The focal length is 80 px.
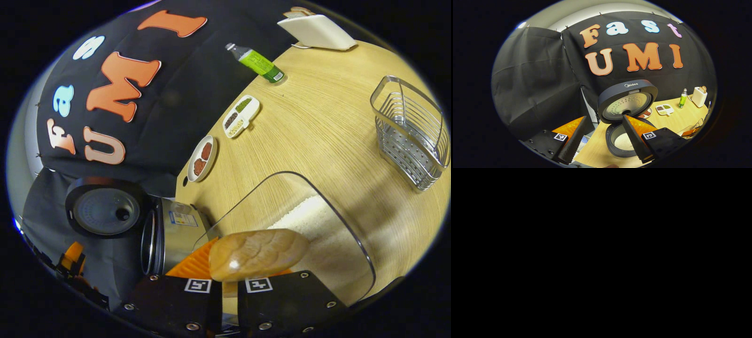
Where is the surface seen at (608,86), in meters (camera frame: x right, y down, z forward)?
(0.065, 0.041, 0.847)

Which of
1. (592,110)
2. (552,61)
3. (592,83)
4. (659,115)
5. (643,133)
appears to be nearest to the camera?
(643,133)

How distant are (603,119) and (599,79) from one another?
0.62m

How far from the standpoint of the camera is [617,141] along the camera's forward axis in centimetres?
28.0

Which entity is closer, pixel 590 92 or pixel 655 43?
pixel 655 43

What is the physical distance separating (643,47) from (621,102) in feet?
2.06

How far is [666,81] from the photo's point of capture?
0.52 m

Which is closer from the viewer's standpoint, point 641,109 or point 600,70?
point 641,109

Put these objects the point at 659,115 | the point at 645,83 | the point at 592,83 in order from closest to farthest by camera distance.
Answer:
the point at 645,83
the point at 659,115
the point at 592,83

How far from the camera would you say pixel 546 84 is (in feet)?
1.74

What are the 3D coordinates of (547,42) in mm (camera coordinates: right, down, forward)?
(-639, -549, 571)

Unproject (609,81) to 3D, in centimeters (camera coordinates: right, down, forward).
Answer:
(7.5, -3.9, 81.2)

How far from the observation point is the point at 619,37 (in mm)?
608

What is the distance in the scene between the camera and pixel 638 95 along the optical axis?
0.747 ft

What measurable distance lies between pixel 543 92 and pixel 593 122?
3.697 feet

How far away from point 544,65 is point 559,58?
0.856 feet

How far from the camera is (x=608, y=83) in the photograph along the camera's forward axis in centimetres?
82.5

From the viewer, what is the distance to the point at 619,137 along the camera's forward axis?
30.3 centimetres

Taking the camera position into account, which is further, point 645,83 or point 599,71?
point 599,71

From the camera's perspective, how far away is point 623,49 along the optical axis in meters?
0.64

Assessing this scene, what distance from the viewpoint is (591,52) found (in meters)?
0.79

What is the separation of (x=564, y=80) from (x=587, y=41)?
60.2 centimetres

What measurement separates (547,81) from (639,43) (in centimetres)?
93.3
